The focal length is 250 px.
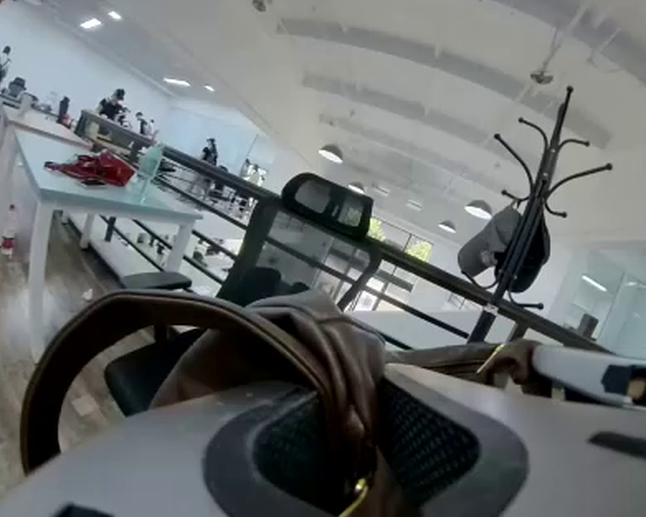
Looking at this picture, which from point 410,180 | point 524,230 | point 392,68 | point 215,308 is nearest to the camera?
point 215,308

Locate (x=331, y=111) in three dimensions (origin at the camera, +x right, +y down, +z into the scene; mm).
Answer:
(123, -3214, 4912)

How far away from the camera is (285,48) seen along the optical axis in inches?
146.79

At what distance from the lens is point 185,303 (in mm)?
95

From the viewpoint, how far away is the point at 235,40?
2.992 metres

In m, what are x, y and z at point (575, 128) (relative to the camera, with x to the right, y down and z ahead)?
(3.223, -1.657, 1.987)

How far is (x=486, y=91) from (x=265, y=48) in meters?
3.683

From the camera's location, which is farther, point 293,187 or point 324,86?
point 324,86

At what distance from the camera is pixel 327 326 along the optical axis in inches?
3.86

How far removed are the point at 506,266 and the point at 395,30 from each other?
11.785ft

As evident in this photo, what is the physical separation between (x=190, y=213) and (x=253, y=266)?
0.578 m

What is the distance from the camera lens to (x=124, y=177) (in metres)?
0.999

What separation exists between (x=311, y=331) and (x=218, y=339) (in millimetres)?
41

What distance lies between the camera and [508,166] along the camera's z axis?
3.580m

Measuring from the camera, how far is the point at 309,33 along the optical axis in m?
3.092

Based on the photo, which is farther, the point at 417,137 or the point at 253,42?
the point at 417,137

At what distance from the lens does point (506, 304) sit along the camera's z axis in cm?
97.3

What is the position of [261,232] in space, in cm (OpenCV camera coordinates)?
(-22.8, -9.6, 91.6)

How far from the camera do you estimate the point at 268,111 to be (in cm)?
445.7

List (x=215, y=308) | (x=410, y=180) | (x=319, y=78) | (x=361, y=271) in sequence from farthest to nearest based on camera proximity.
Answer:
(x=410, y=180)
(x=319, y=78)
(x=361, y=271)
(x=215, y=308)

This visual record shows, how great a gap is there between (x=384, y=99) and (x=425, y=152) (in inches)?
55.39

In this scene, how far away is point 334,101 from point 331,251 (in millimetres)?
4915

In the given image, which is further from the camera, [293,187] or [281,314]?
[293,187]
